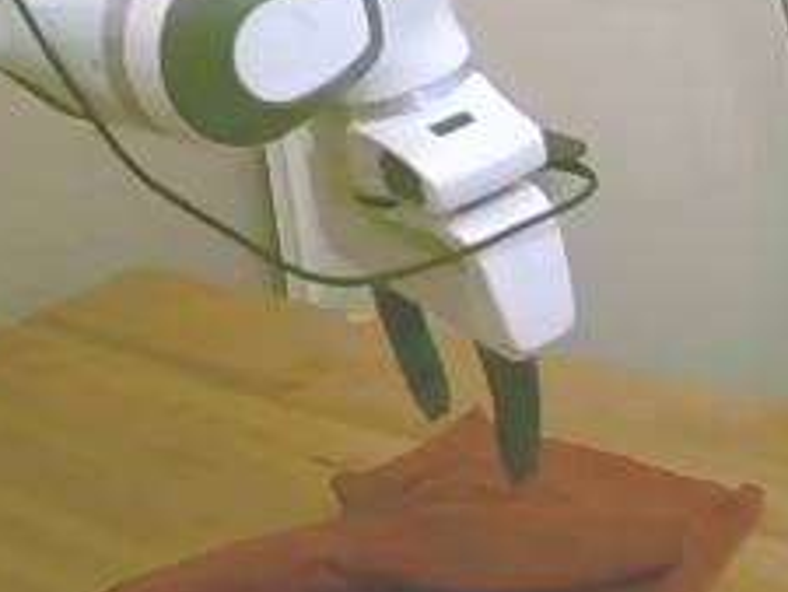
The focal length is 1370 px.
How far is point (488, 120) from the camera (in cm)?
63.5
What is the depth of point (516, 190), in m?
0.627
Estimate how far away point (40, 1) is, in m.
0.643
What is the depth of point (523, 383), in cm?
68.3
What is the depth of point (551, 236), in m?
0.625
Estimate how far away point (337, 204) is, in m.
0.775
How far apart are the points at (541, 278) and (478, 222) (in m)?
0.040
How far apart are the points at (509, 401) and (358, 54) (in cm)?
20.4
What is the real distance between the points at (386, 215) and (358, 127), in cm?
8.5
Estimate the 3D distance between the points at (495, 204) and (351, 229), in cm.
16.3
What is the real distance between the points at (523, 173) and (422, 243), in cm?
8.1
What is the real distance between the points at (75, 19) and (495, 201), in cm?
21.0
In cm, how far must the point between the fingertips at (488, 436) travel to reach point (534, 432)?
5.7
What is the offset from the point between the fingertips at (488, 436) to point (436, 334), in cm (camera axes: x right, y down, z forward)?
-2.8, -5.3, 2.1
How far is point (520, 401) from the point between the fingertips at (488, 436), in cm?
7.4
